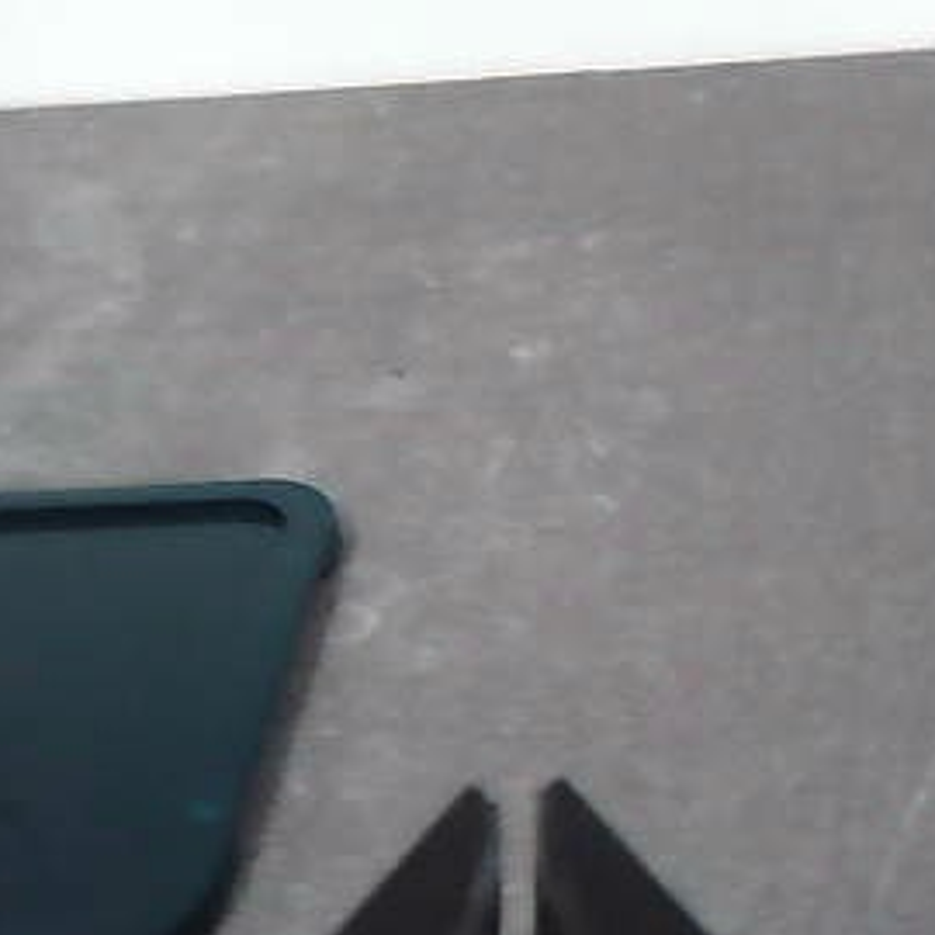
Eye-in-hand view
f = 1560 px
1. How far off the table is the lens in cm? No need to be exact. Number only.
21
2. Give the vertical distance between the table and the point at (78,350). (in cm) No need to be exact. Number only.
0
